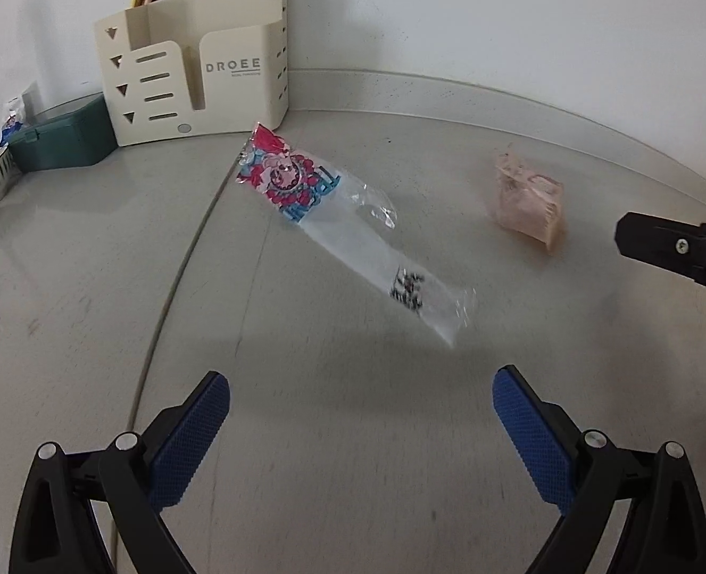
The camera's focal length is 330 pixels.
| the spot at pixel (283, 203) distance to camera (cm) | 22.0 |
| the spot at pixel (464, 117) z-depth (cm) | 35.1 |
| the spot at pixel (382, 536) range from camera (cm) | 10.7 |
| the spot at pixel (441, 306) range from camera (cm) | 18.1 |
| the spot at pixel (382, 536) → the spot at pixel (474, 252) length (cm) | 17.9 |
